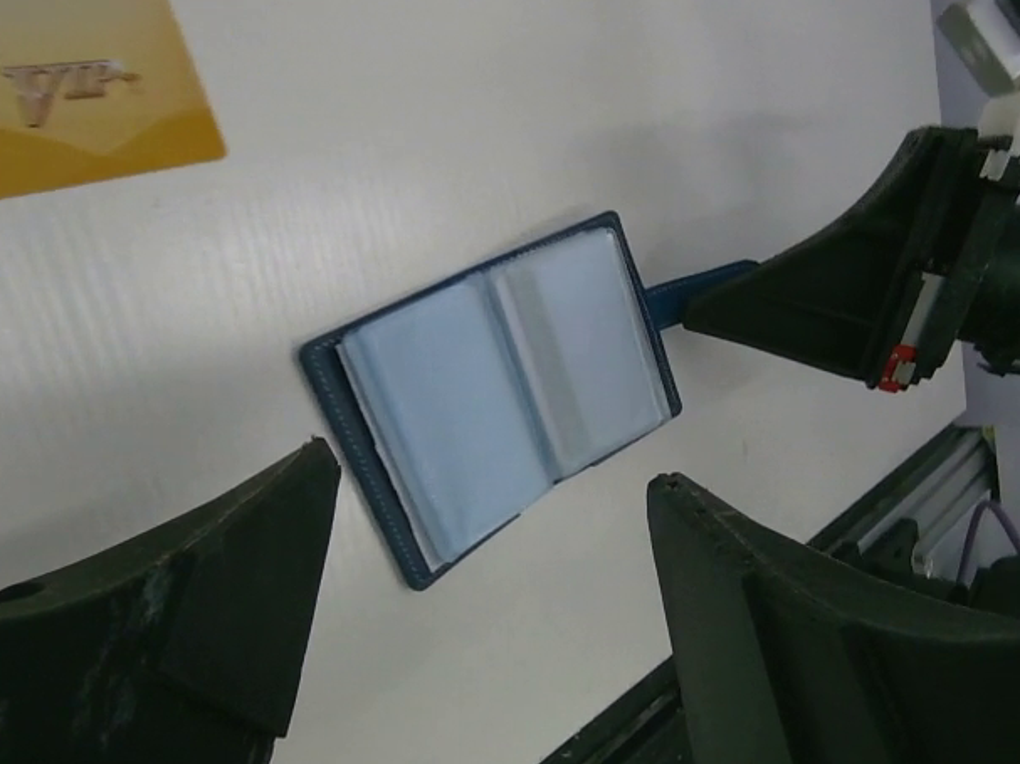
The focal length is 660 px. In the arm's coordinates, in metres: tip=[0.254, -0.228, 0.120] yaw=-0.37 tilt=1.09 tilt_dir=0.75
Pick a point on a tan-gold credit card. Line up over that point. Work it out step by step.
Tan-gold credit card: pixel (88, 91)
Going straight down, the gripper lands at: (309, 471)
Error right in the image ≈ -0.069 m
Error up in the image ≈ 0.111 m
Image right, in the arm's axes = (cos(yaw), sin(yaw)) = (cos(-0.37), sin(-0.37)) = (0.932, -0.362)
Image up, in the arm's axes = (-sin(yaw), cos(yaw)) = (0.362, 0.932)
Move = error right * image right + error up * image up = -0.069 * (0.932, -0.362) + 0.111 * (0.362, 0.932) = (-0.024, 0.128) m
Goal = tip + move = (0.254, -0.228) + (-0.024, 0.128) = (0.230, -0.100) m
Length of the move = sqrt((-0.024)^2 + 0.128^2) = 0.130 m
Lined up before the move (within 0.02 m)? 0.130 >= 0.02, so no
